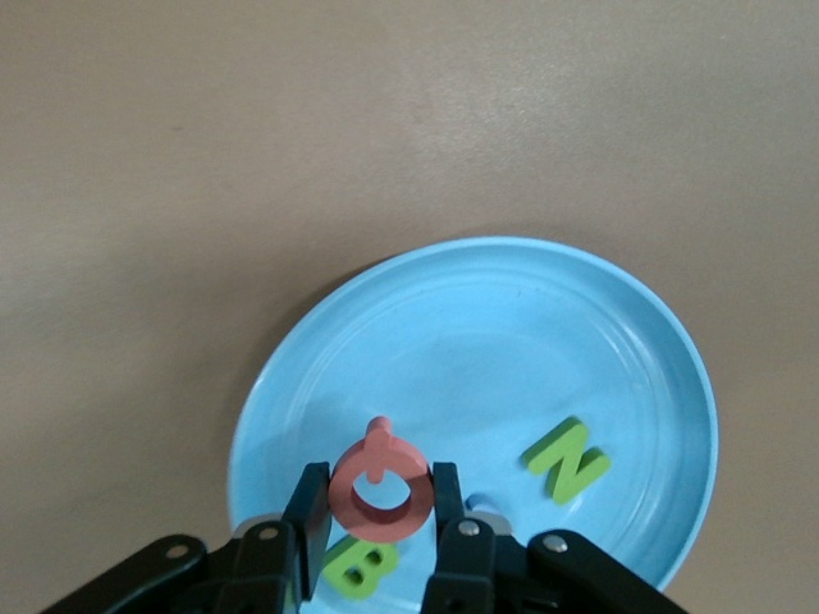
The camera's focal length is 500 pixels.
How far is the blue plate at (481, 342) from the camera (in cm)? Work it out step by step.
Physical size ≈ 18.1 cm
Opposite edges: (266, 365), (716, 430)
Size in the image = √((716 − 266)² + (430 − 365)²) = 455 px
Distance = focal length × physical size / size in the image = 500 × 18.1 / 455 = 19.9 cm
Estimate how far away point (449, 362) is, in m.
0.207
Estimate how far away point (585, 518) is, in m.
0.229
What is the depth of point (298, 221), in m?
0.193
